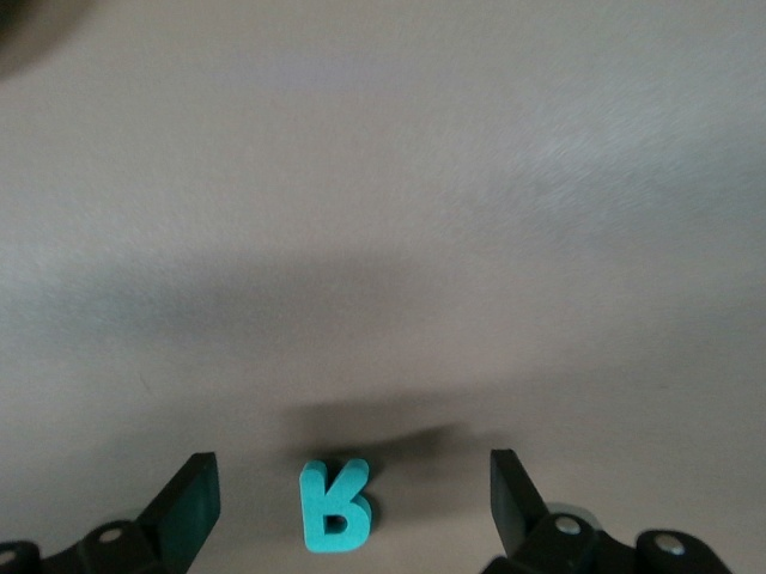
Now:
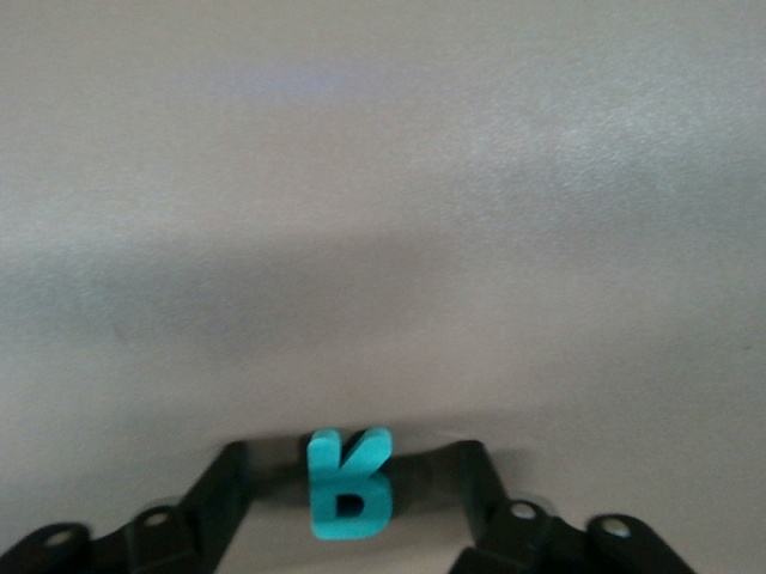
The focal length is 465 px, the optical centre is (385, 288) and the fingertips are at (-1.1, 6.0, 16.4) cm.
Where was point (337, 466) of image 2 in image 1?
[323, 492]
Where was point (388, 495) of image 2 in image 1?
[367, 514]
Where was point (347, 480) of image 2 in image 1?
[333, 503]
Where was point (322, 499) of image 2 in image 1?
[312, 518]
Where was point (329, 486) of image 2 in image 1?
[318, 507]
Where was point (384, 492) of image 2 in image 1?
[364, 511]
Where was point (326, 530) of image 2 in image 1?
[316, 544]
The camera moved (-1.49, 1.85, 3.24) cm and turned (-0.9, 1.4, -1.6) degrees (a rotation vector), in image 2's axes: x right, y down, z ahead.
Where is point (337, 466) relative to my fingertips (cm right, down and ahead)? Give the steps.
In image 1: (323, 492)
Lens distortion: small
With the camera's turn undone = (323, 492) rotated by (0.9, -1.4, 1.6) degrees = (306, 482)
Disparity in x = 306 − 337 = -31 px
Pixels from centre = 306 − 385 = -79 px
Depth = (focal length × move right − pixels from centre × move ahead) ÷ disparity = (465 × (-1.49) − (-79) × 3.24) ÷ (-31) = (-692.85 − (-255.96)) ÷ (-31) = -436.89 ÷ (-31) = 14.1 cm
Right of the camera = (x − centre x) × depth ÷ focal length = (337 − 385) × 14.1 ÷ 465 = -1.5 cm
Down from the camera = (y − centre y) × depth ÷ focal length = (466 − 288) × 14.1 ÷ 465 = 5.4 cm
Offset = (right, down, depth) − fingertips = (-1.5, 5.4, 14.1) − (-1.1, 6.0, 16.4) = (-0.4, -0.6, -2.3) cm
If I closed now, would that point be between the fingertips? yes
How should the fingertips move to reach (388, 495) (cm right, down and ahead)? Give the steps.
In image 1: (367, 514)
Lens distortion: small
With the camera's turn undone = (367, 514) rotated by (0.9, -1.4, 1.6) degrees = (350, 505)
Disparity in x = 350 − 388 = -38 px
Pixels from centre = 350 − 385 = -35 px
Depth = (focal length × move right − pixels from centre × move ahead) ÷ disparity = (465 × (-1.49) − (-35) × 3.24) ÷ (-38) = (-692.85 − (-113.4)) ÷ (-38) = -579.45 ÷ (-38) = 15.2 cm
Right of the camera = (x − centre x) × depth ÷ focal length = (388 − 385) × 15.2 ÷ 465 = 0.1 cm
Down from the camera = (y − centre y) × depth ÷ focal length = (495 − 288) × 15.2 ÷ 465 = 6.8 cm
Offset = (right, down, depth) − fingertips = (0.1, 6.8, 15.2) − (-1.1, 6.0, 16.4) = (1.2, 0.8, -1.2) cm
If I closed now, would that point be between the fingertips? yes
